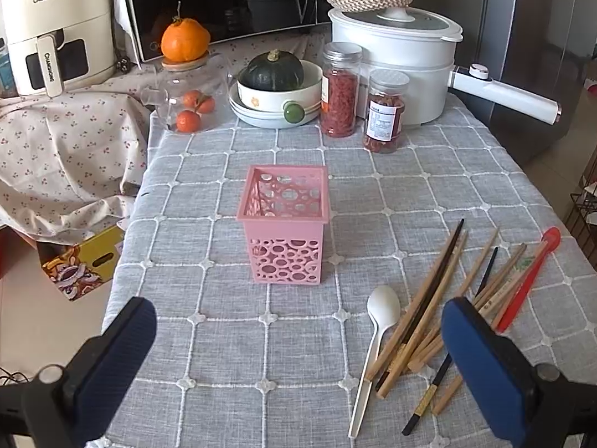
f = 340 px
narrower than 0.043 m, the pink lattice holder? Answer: No.
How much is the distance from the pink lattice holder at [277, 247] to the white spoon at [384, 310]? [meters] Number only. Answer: 0.12
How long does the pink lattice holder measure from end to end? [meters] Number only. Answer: 0.12
